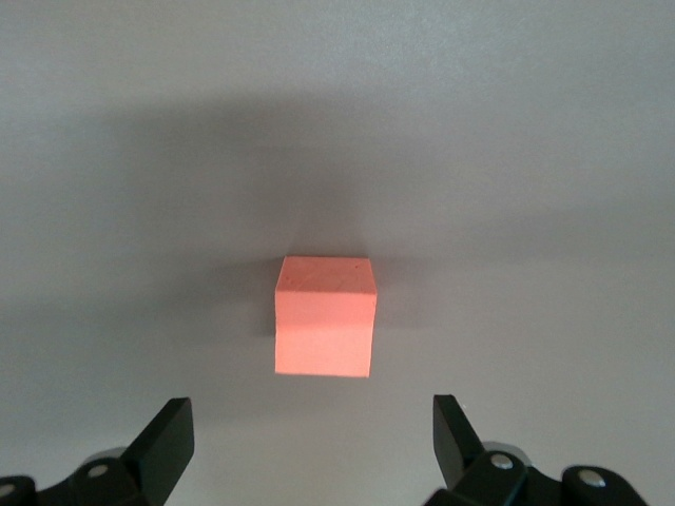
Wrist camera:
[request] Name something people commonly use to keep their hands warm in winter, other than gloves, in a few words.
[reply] A pair of mittens
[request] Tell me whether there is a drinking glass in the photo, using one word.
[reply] No
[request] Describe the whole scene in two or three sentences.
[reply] A single orange-pink block sits on a plain grey surface, with soft shadows spreading around it. Two black gripper fingers reach in from the bottom left and bottom right corners. Nothing else is on the surface.
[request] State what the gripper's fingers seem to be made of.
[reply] They seem to be made of black plastic or coated metal, with metallic screws.
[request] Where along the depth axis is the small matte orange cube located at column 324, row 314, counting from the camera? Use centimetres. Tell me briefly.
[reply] Roughly 25.3 centimetres.
